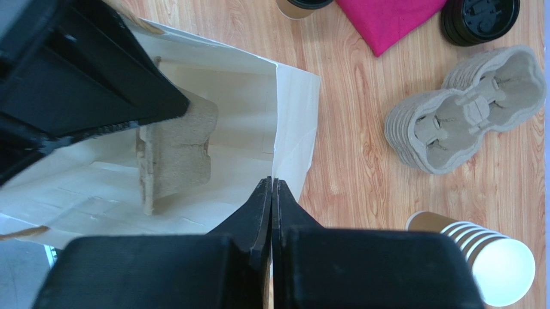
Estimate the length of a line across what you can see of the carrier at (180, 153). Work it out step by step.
Real size ≈ 5.1 cm
Endpoints: (136, 147), (209, 157)
Size in the image = √((209 - 136)² + (157 - 147)²) = 74 px
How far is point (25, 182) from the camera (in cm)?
22.5
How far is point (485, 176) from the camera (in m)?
0.503
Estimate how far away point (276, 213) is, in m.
0.096
